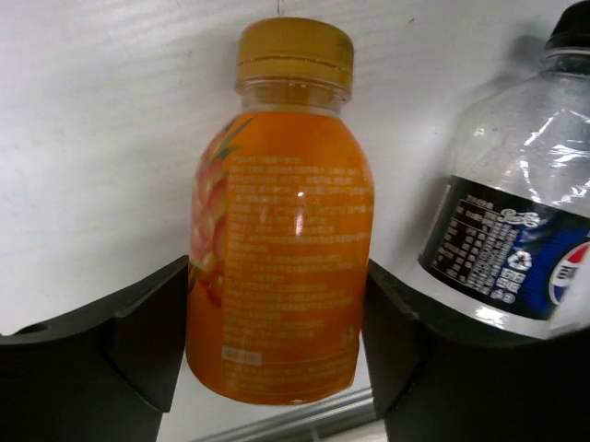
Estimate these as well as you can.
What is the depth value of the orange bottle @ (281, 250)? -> It's 10 centimeters away.
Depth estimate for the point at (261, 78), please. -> Estimated at 11 centimeters.
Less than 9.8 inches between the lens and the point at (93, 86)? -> Yep.
